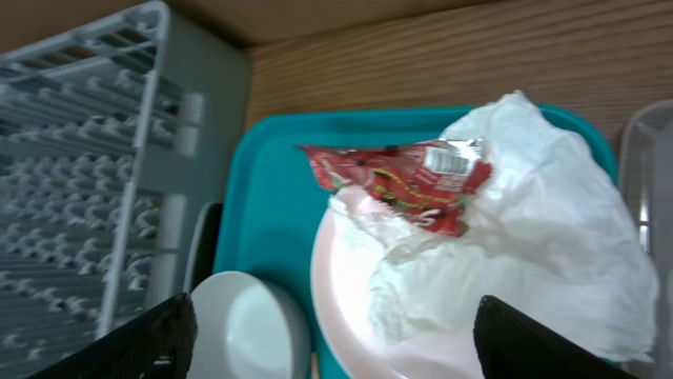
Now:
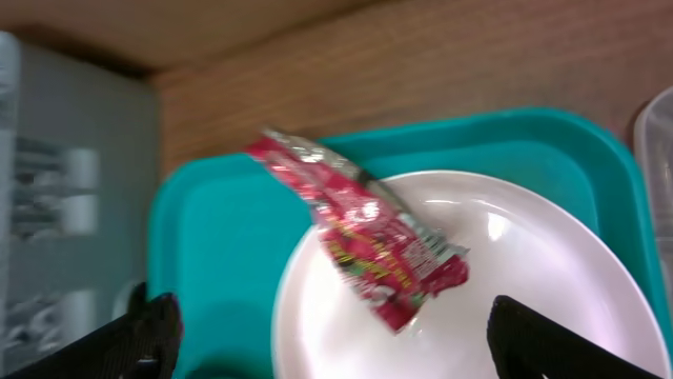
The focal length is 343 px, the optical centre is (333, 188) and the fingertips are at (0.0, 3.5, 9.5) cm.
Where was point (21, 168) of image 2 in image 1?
[158, 99]
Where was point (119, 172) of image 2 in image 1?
[217, 116]
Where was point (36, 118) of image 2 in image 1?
[173, 65]
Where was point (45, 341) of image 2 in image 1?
[142, 237]
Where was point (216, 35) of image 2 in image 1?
[307, 22]
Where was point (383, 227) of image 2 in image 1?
[414, 174]
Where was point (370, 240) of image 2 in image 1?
[406, 184]
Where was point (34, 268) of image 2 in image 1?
[155, 171]
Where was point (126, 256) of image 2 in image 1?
[211, 180]
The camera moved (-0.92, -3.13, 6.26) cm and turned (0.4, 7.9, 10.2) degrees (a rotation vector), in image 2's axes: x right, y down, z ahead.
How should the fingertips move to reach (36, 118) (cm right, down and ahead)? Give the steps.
Same point in image 1: (173, 65)
Lens distortion: small
Corrected for the turn = (173, 65) rotated by (-0.4, -7.9, -10.2) degrees = (90, 95)
Disparity in x = 90 − 36 = 54 px
Pixels from centre = 90 − 333 = -243 px
Depth = (focal length × move right − pixels from centre × move ahead) ÷ disparity = (343 × (-0.92) − (-243) × 6.26) ÷ 54 = (-315.56 − (-1521.18)) ÷ 54 = 1205.62 ÷ 54 = 22.3 cm
Right of the camera ≈ -19.6 cm
Down from the camera ≈ -4.6 cm
Offset = (right, down, depth) − fingertips = (-19.6, -4.6, 22.3) − (0.0, 3.5, 9.5) = (-19.6, -8.1, 12.8) cm
If I closed now, would that point be between the fingertips? no
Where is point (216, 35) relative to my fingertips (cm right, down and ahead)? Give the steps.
Same point in image 1: (307, 22)
Lens distortion: small, but the point shifts too little to triangulate reliably
Depth ≈ 25.3 cm
Right of the camera = (x − centre x) × depth ÷ focal length = (216 − 333) × 25.3 ÷ 343 = -8.6 cm
Down from the camera = (y − centre y) × depth ÷ focal length = (35 − 188) × 25.3 ÷ 343 = -11.3 cm
Offset = (right, down, depth) − fingertips = (-8.6, -11.3, 25.3) − (0.0, 3.5, 9.5) = (-8.6, -14.8, 15.8) cm
If I closed now, would that point be between the fingertips? no
